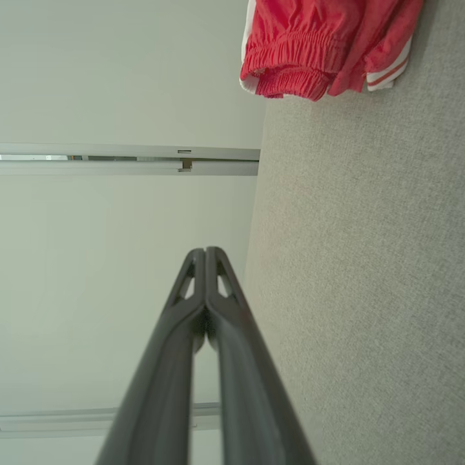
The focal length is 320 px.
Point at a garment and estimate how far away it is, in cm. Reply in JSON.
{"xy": [320, 44], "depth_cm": 19.0}
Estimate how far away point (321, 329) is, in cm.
30.8
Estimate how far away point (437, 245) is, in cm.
18.5
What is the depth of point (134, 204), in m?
0.871
